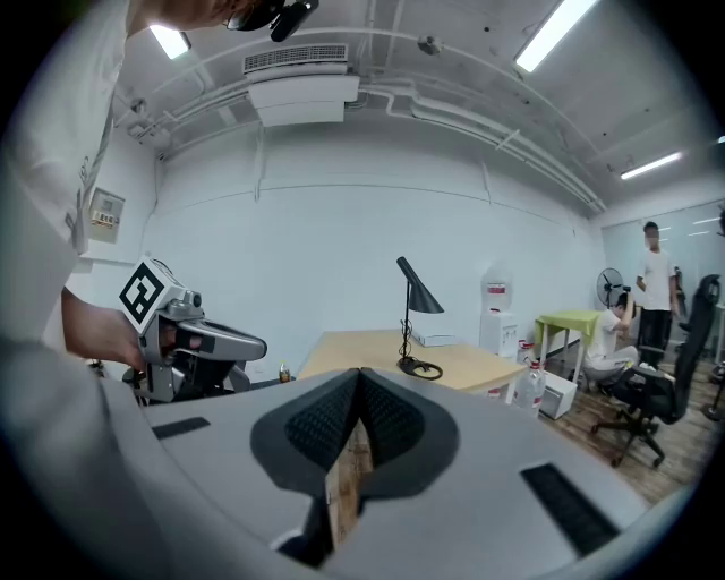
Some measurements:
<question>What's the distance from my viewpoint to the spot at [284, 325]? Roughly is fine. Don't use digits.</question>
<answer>five feet</answer>
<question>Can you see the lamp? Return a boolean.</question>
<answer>true</answer>
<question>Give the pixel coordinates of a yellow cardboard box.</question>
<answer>no yellow cardboard box visible</answer>
